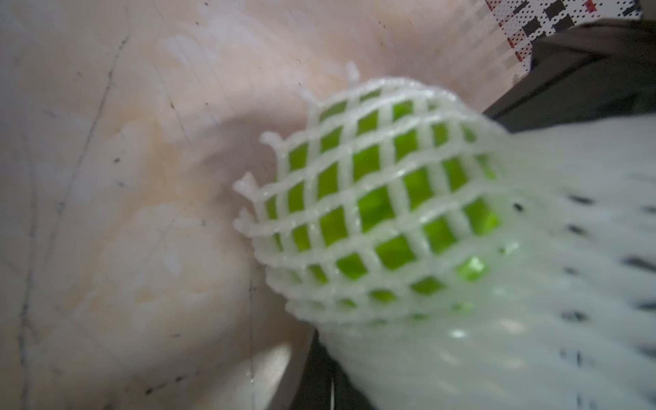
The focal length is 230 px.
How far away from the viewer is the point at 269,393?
84 mm

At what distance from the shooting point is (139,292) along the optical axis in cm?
7.2

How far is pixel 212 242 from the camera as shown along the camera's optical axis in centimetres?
8.6

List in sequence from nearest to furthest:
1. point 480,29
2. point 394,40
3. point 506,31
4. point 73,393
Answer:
point 73,393 → point 394,40 → point 480,29 → point 506,31

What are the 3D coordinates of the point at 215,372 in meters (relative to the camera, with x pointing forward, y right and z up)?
(0.077, -0.039, -0.054)

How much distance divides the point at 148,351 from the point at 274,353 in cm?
4.0

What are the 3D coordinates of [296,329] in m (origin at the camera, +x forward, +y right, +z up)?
(0.094, -0.015, -0.049)

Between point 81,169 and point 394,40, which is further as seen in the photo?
point 394,40

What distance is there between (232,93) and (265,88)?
1.7 cm

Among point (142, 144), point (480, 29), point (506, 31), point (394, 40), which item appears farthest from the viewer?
point (506, 31)

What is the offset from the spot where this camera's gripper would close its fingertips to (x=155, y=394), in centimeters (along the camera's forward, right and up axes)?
(-2.7, -5.3, -0.3)

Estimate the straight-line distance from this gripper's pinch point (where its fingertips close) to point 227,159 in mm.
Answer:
80

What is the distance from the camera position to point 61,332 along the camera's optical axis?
0.204 ft

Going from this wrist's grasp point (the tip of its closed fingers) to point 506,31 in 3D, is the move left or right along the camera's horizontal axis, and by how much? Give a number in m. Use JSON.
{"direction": "right", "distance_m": 0.341}

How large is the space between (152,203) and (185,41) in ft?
0.226

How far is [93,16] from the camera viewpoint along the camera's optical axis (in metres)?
0.085

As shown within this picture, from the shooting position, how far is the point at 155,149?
84mm

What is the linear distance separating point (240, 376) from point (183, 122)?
0.091 meters

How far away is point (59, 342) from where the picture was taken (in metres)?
0.062

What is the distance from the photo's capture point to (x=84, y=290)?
0.217 feet

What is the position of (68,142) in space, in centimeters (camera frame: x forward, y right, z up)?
(7.3, -8.3, 1.8)

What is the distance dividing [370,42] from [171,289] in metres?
0.190

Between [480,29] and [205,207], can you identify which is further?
[480,29]

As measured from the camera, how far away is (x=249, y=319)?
87 mm

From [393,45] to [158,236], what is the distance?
0.675 ft

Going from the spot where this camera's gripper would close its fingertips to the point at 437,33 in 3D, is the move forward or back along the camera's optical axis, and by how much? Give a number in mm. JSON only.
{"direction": "forward", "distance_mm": 154}

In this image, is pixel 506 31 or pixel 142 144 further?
pixel 506 31
